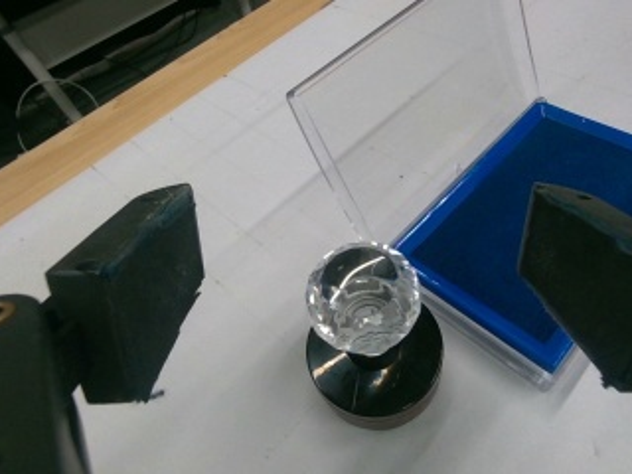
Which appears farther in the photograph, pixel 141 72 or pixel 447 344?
pixel 141 72

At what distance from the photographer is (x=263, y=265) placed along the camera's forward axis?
0.225m

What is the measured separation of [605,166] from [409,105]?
10.0cm

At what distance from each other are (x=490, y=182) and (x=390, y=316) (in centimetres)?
11.5

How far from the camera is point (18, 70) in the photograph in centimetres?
135.9

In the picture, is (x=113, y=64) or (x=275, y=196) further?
(x=113, y=64)

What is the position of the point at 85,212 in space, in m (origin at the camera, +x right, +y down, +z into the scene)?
(-0.144, -0.015, 0.277)

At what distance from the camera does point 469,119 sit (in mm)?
247

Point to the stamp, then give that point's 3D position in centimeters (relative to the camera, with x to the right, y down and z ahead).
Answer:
(374,342), at (1.7, 3.1, 12.6)

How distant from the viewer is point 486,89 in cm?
23.9

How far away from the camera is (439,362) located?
0.507 feet

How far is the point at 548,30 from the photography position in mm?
295

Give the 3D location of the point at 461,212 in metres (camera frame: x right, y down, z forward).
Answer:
(0.069, -0.012, 0.200)

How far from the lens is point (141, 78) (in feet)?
5.568

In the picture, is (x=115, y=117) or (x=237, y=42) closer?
(x=115, y=117)

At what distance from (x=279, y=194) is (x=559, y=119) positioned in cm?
16.0

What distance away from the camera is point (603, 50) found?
0.272 metres

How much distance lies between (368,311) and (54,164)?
12.53 inches
